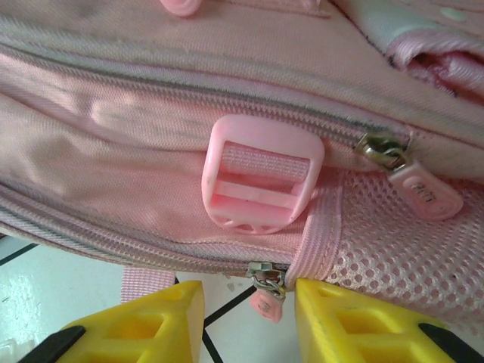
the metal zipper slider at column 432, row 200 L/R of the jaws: Right.
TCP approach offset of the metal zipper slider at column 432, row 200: 0.3 in.
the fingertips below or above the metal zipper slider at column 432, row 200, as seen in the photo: Below.
